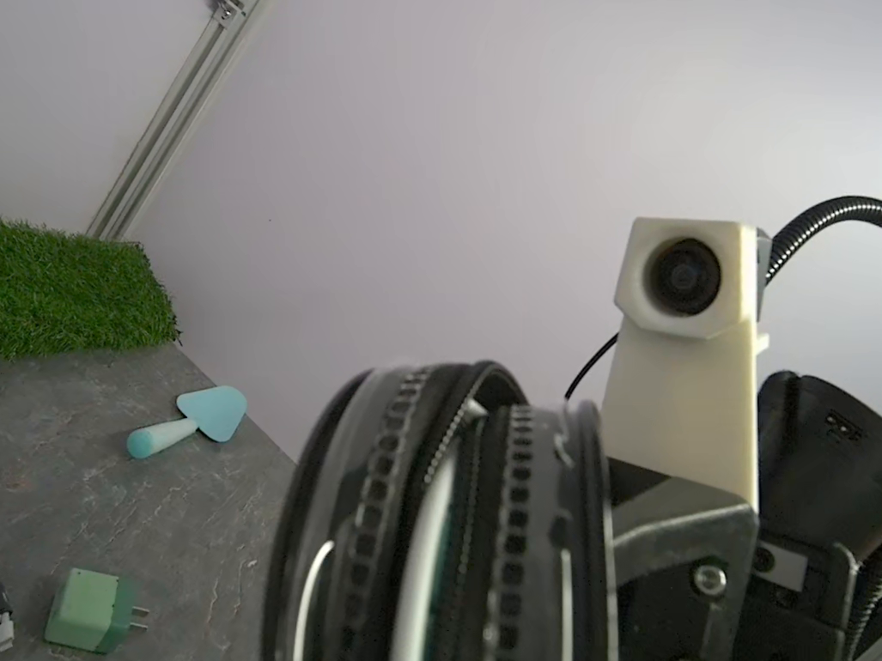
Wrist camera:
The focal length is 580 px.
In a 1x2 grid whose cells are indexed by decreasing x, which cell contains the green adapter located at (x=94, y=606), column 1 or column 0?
column 1

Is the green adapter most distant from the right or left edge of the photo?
right

